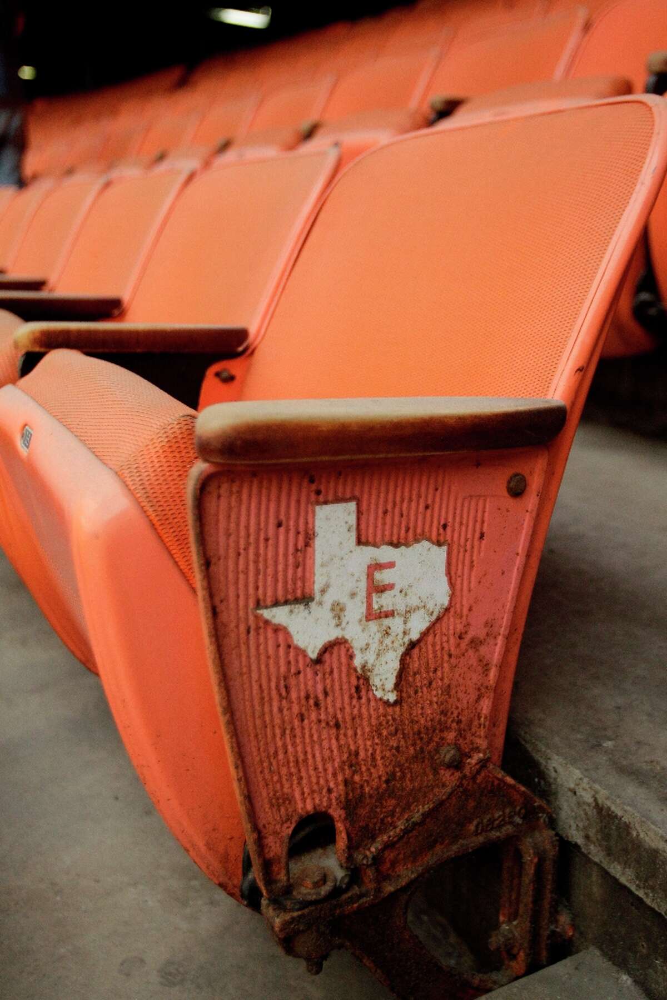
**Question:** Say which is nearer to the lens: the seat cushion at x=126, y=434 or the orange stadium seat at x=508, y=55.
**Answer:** The seat cushion is closer to the camera.

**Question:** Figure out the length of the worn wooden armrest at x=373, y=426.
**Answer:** About 28.8 centimeters, I think.

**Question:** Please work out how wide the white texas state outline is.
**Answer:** About 15.0 centimeters, judging by the image.

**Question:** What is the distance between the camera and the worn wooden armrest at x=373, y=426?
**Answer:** The camera is 90.4 centimeters from the worn wooden armrest at x=373, y=426.

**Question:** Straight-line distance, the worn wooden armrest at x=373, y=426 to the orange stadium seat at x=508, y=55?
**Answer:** 251.9 centimeters

